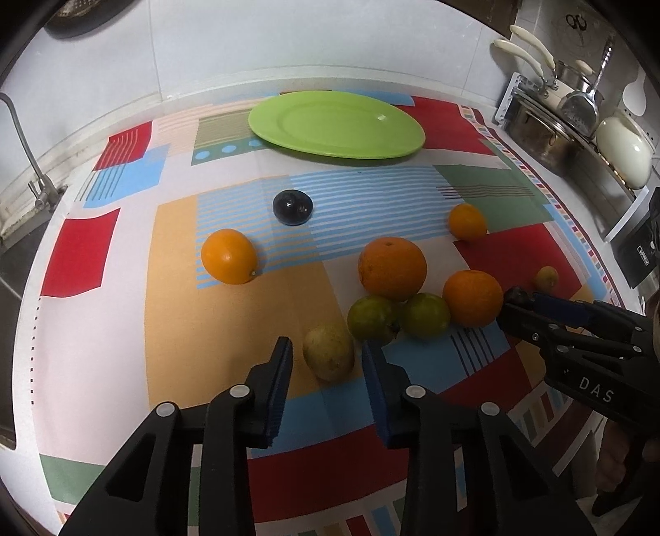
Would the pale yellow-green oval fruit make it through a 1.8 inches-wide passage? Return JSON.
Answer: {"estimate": true}
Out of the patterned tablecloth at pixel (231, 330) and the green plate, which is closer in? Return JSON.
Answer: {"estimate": "patterned tablecloth"}
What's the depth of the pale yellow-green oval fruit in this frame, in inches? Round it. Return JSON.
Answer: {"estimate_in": 4}
